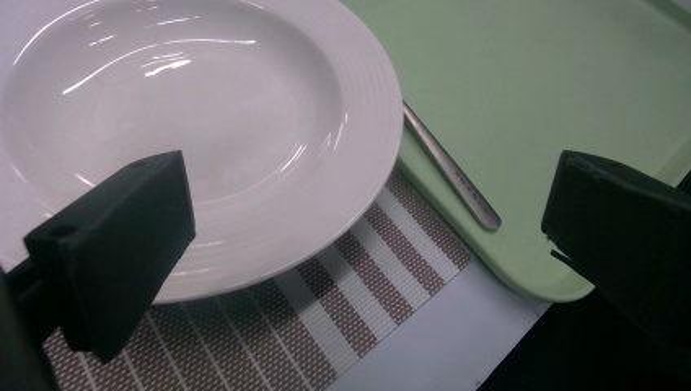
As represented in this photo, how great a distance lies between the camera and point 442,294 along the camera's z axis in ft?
0.567

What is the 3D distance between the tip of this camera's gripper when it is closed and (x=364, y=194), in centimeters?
4.7

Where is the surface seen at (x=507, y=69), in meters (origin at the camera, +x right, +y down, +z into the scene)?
(0.121, -0.095, 0.263)

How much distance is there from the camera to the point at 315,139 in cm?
18.7

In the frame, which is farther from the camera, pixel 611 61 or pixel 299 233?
pixel 611 61

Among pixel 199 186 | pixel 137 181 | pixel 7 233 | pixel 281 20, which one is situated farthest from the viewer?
pixel 281 20

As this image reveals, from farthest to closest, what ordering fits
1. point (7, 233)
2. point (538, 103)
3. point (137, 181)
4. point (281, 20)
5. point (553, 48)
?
point (553, 48) → point (538, 103) → point (281, 20) → point (7, 233) → point (137, 181)

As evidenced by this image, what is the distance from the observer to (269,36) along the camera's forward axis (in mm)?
215

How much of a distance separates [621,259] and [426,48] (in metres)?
0.223

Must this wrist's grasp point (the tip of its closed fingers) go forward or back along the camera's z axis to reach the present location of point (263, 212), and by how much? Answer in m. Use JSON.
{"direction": "forward", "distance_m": 0.046}

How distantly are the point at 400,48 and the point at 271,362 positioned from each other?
0.215m

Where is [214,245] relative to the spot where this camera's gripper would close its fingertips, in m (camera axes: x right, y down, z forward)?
(-0.056, 0.024, 0.030)

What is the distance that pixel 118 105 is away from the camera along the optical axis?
183 mm

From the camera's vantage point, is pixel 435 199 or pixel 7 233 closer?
pixel 7 233

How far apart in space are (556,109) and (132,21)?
27.9 cm

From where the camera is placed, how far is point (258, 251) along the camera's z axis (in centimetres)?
13.6

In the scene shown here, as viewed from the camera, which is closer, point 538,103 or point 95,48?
point 95,48

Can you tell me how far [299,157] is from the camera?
0.184 metres

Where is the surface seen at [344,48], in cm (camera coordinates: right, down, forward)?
(-0.1, -8.5, 20.3)

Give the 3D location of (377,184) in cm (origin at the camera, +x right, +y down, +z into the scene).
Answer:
(1.4, -0.5, 15.8)

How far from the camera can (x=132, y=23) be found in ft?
0.653

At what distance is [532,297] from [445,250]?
0.150 ft

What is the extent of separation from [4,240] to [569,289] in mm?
242

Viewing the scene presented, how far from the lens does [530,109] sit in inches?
9.69

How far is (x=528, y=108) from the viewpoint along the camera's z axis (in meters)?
0.247

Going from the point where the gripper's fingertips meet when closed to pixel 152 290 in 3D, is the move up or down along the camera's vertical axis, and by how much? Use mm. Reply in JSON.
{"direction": "down", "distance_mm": 24}

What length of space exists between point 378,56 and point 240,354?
16.6 cm
